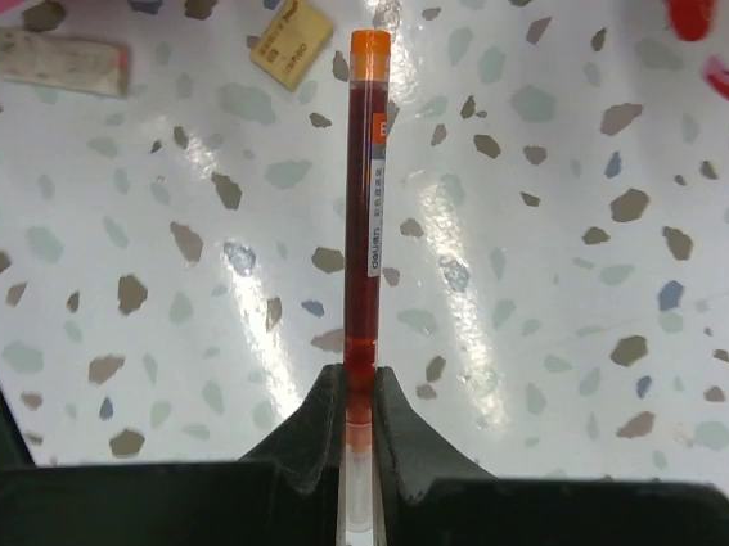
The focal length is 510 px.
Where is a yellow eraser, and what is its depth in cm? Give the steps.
Pixel: (297, 32)
Edges: (269, 26), (315, 57)
Size in the image = sqrt((315 - 269)**2 + (57 - 26)**2) = 55 px
Physical size ~ 2.3 cm
Distance from the camera = focal length * physical size / size in the image = 510 * 2.3 / 55 = 21.3 cm
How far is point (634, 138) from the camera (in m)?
0.23
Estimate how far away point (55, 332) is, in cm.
24.8
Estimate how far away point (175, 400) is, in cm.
25.4
